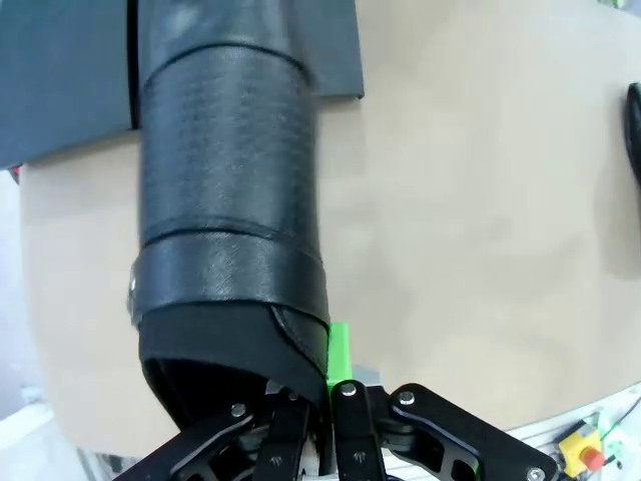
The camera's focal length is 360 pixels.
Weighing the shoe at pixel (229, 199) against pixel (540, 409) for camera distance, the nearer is the shoe at pixel (229, 199).
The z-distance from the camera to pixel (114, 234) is 371 mm.
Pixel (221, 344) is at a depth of 95 mm.
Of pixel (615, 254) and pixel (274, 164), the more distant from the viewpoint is pixel (615, 254).
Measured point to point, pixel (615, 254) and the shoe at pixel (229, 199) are 490 mm apart.
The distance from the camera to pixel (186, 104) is 112 mm.
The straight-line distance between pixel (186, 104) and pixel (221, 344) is 79 mm.
